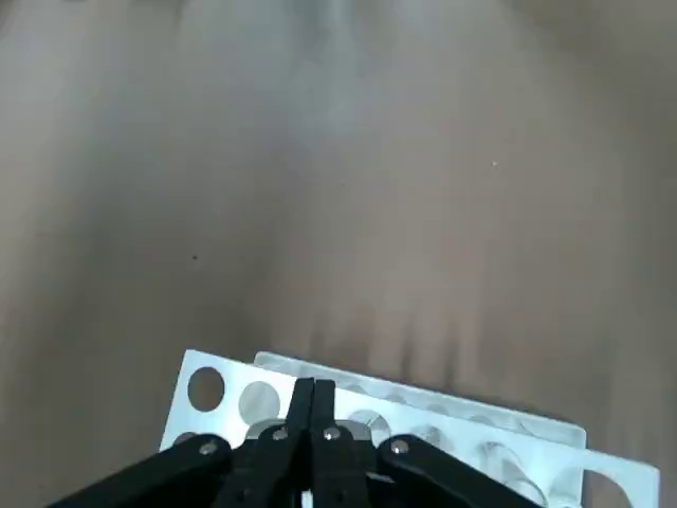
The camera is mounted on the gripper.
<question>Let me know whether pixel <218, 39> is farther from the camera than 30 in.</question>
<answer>nope</answer>
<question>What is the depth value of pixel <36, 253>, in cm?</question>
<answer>38.6</answer>
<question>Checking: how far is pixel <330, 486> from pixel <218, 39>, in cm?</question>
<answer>41.7</answer>
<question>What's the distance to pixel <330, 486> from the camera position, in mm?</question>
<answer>81</answer>
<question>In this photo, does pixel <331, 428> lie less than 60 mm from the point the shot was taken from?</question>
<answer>nope</answer>
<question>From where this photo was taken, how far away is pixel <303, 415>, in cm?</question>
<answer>12.3</answer>
